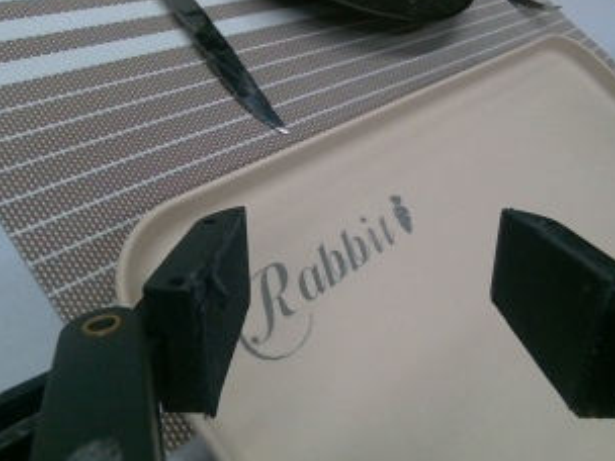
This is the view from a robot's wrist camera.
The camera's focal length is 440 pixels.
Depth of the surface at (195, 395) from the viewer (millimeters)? It's roughly 75 millimeters from the lens.
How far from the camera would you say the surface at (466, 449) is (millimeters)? Around 161 millimeters.
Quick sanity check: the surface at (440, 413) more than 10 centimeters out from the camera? Yep
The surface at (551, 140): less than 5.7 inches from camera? Nope
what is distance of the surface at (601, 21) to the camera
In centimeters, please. The surface at (601, 21) sits about 40.3 centimeters away.
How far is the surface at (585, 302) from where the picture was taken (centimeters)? Estimated at 7.2 centimeters.
